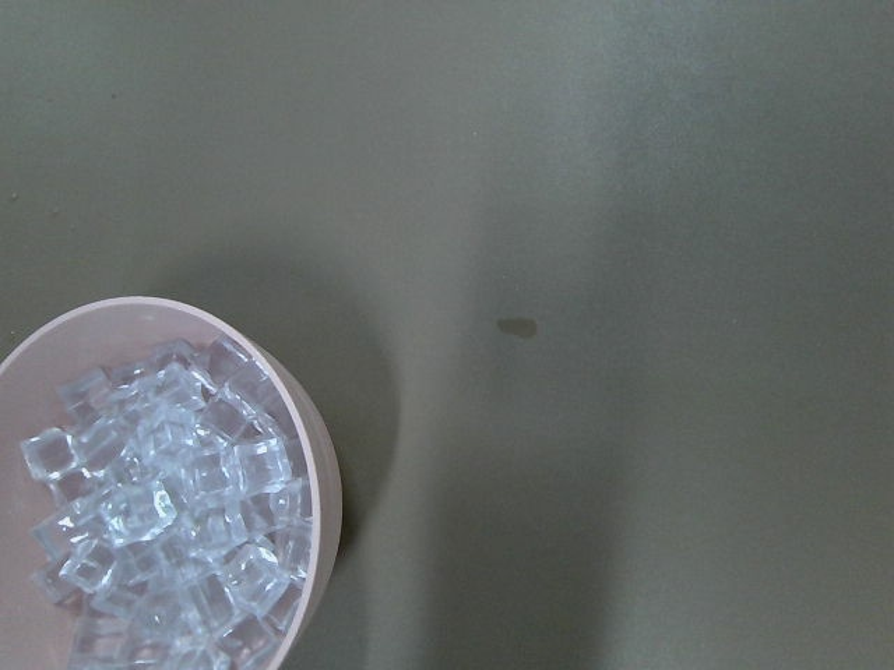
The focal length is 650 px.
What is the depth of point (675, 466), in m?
0.320
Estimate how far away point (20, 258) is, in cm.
44.5
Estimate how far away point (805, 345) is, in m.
0.313
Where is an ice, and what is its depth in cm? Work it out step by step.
Position in the image: (48, 452)
Endpoints: (42, 433), (59, 477)
Size in pixels = √((59 - 42)² + (477 - 433)²) = 47 px
True size ≈ 2.6 cm
Depth = focal length × true size / size in pixels = 650 × 2.6 / 47 = 36.0 cm
